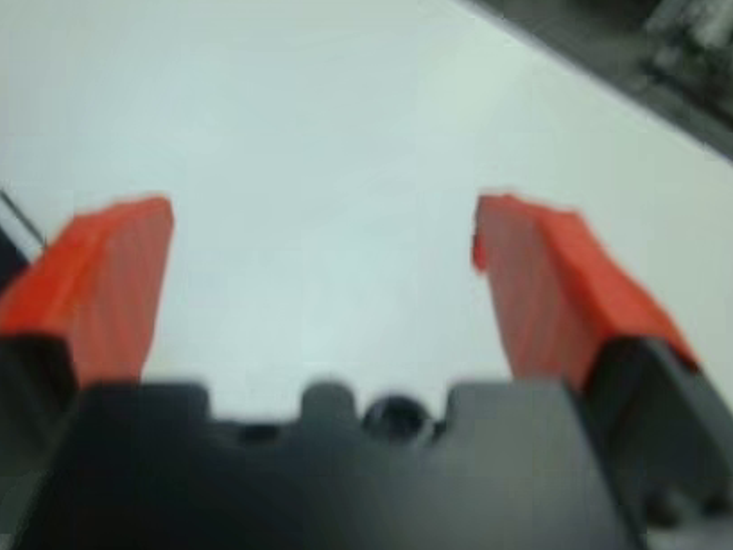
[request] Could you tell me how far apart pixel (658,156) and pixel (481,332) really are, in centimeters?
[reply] Straight line: 32.8 centimeters.
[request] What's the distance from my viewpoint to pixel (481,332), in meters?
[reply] Somewhere near 0.291 meters.
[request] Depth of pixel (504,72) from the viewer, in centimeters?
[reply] Approximately 51.5 centimeters.
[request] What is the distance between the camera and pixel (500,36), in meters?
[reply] Somewhere near 0.573 meters.
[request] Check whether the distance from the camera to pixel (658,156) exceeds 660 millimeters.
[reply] No.
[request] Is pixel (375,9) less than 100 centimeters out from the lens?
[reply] Yes.
